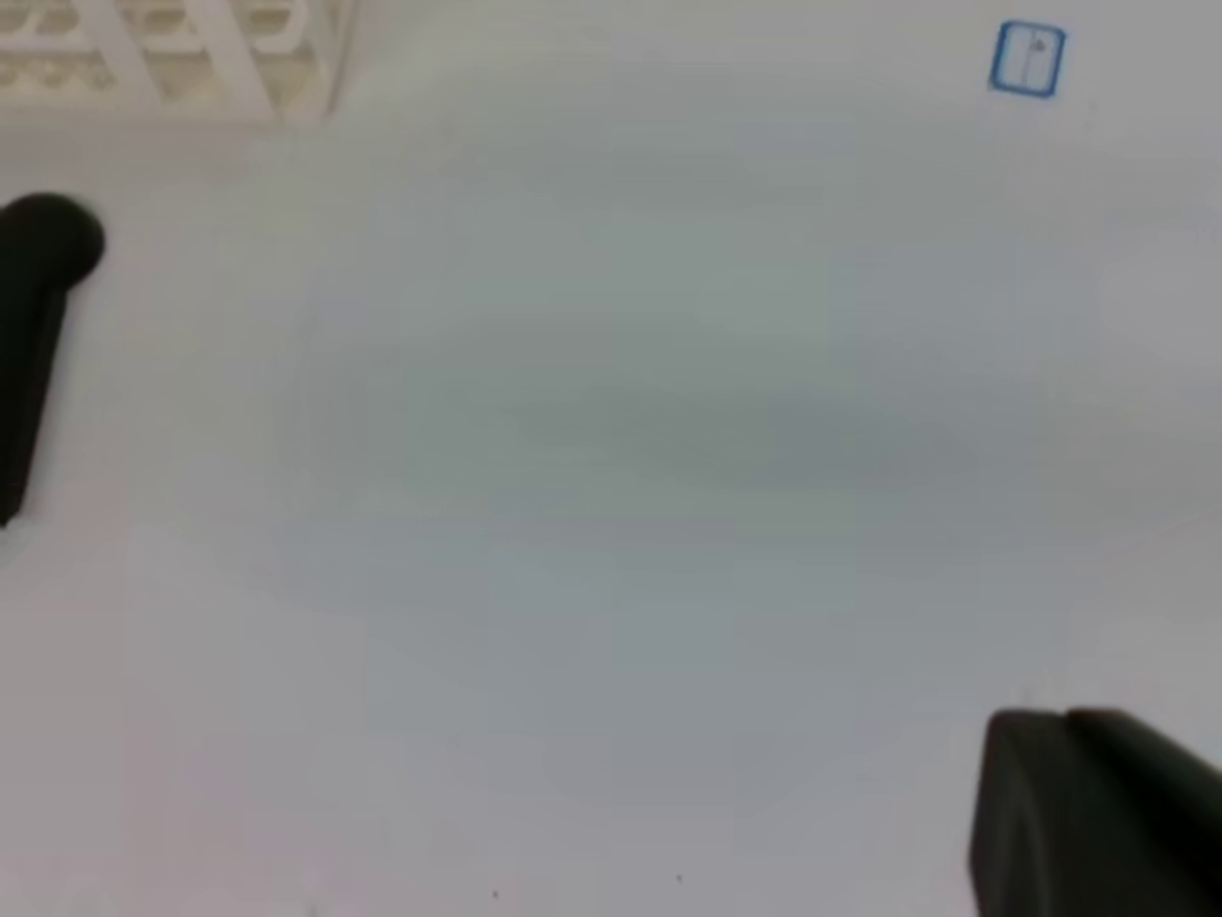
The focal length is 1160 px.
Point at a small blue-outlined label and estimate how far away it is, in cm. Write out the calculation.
Position in the image: (1028, 58)
Edges: (995, 52), (1060, 64)
Apparent span = sqrt((1060 - 995)^2 + (64 - 52)^2) = 66 px
Actual span: about 2.9 cm
Distance = focal length * actual span / apparent span = 1160 * 2.9 / 66 = 51.0 cm
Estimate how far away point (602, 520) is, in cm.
42.9
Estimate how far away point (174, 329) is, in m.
0.469
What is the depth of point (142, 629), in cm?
41.3
